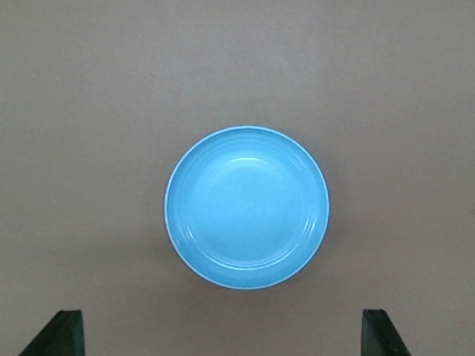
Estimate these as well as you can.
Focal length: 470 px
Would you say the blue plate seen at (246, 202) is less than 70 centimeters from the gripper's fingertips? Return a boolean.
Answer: True
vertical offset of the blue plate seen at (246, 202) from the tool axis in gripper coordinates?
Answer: 4.9 centimeters down
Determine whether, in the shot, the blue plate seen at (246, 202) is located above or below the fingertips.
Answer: Above
